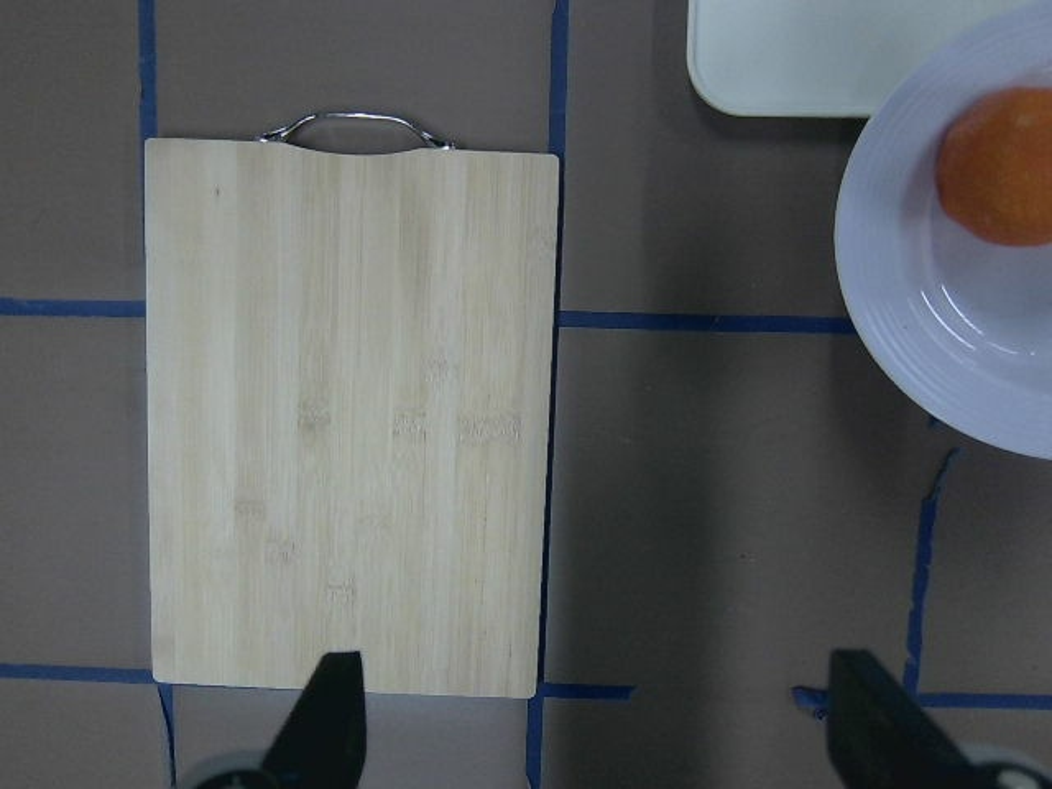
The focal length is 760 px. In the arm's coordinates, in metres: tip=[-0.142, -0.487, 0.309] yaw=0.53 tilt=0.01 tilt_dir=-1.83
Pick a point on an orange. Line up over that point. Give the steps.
Orange: at (995, 152)
Where the gripper would land: (556, 433)
Offset right in the picture ≈ 0.209 m
Offset up in the picture ≈ 0.149 m
Picture right, in the arm's axes = (cos(yaw), sin(yaw)) = (cos(0.53), sin(0.53)) = (0.863, 0.506)
Picture up, in the arm's axes = (-sin(yaw), cos(yaw)) = (-0.506, 0.863)
Move = offset right * picture right + offset up * picture up = 0.209 * (0.863, 0.506) + 0.149 * (-0.506, 0.863) = (0.105, 0.234) m
Goal = tip + move = (-0.142, -0.487) + (0.105, 0.234) = (-0.037, -0.253) m
Distance to move = sqrt(0.105^2 + 0.234^2) = 0.256 m
Lined up before the move (within 0.02 m)? 0.256 >= 0.02, so no
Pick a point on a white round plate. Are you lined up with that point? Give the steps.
White round plate: at (950, 308)
Where the gripper would land: (556, 433)
Offset right in the picture ≈ 0.219 m
Offset up in the picture ≈ 0.075 m
Picture right, in the arm's axes = (cos(yaw), sin(yaw)) = (cos(0.53), sin(0.53)) = (0.863, 0.506)
Picture up, in the arm's axes = (-sin(yaw), cos(yaw)) = (-0.506, 0.863)
Move = offset right * picture right + offset up * picture up = 0.219 * (0.863, 0.506) + 0.075 * (-0.506, 0.863) = (0.151, 0.176) m
Goal = tip + move = (-0.142, -0.487) + (0.151, 0.176) = (0.009, -0.311) m
Distance to move = sqrt(0.151^2 + 0.176^2) = 0.232 m
Lined up (within 0.02 m)? 0.232 >= 0.02, so no
